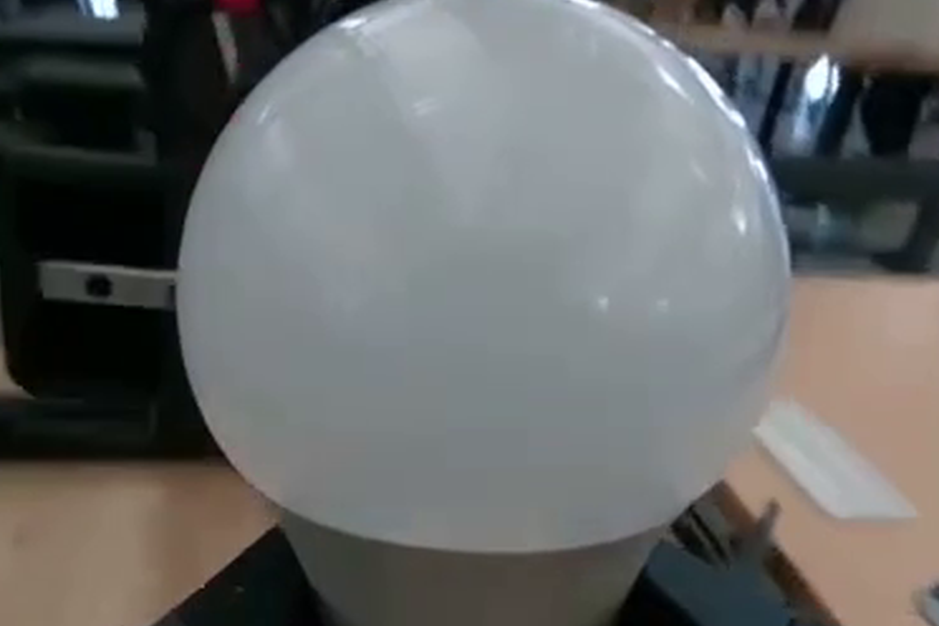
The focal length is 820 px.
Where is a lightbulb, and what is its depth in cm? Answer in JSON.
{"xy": [485, 281], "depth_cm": 5.6}
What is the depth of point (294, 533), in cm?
7.2
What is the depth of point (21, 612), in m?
0.50
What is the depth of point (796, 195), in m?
2.20
